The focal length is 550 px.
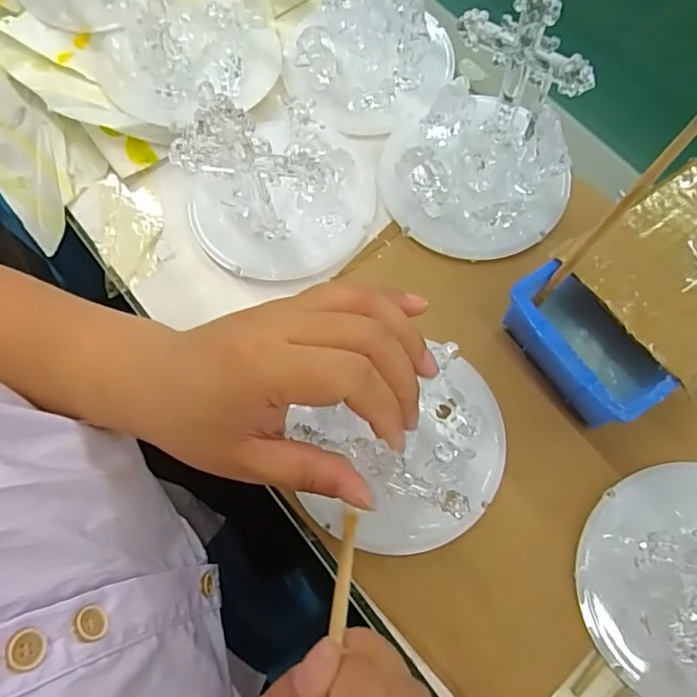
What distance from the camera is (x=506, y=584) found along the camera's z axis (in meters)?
0.31

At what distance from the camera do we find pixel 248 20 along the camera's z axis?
393mm

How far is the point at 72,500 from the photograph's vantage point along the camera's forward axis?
0.23m

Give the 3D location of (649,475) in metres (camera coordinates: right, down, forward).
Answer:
(0.174, 0.073, 0.313)

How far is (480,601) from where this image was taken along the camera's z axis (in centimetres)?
30.7

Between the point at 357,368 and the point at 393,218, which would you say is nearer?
the point at 357,368

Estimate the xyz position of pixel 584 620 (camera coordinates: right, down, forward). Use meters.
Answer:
(0.130, 0.150, 0.297)

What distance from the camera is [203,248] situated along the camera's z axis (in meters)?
0.39

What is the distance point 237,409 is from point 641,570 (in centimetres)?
24.2

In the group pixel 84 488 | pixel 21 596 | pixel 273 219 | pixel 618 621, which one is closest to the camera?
pixel 21 596

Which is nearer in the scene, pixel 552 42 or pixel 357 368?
pixel 357 368

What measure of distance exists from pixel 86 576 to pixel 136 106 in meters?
0.32

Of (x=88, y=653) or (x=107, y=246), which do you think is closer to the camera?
(x=88, y=653)

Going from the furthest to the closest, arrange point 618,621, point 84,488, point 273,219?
1. point 273,219
2. point 618,621
3. point 84,488

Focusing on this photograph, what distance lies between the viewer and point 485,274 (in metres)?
0.37

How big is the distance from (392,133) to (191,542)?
1.029 ft

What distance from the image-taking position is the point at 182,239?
39.2 centimetres

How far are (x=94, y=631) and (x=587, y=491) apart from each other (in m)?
0.26

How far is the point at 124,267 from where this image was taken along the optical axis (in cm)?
38.7

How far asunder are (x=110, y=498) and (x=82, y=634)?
0.06 metres

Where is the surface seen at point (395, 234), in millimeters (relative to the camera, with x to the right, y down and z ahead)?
(33, -79, 384)

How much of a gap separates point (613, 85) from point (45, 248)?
460mm

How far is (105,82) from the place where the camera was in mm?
407
